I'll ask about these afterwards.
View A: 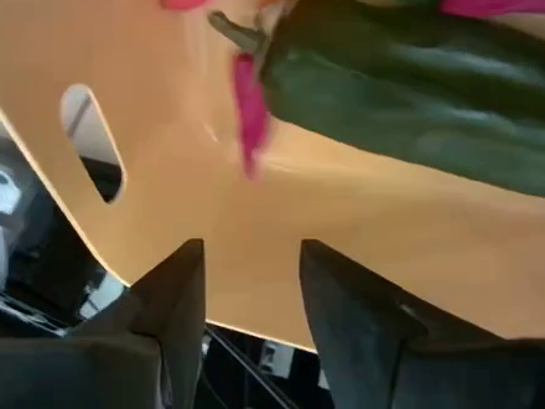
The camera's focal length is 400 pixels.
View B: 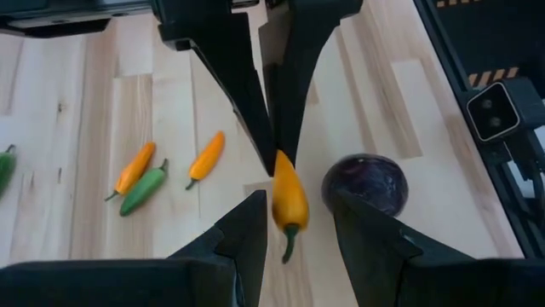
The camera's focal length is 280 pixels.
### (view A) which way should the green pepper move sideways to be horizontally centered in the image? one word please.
left

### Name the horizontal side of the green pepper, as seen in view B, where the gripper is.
right

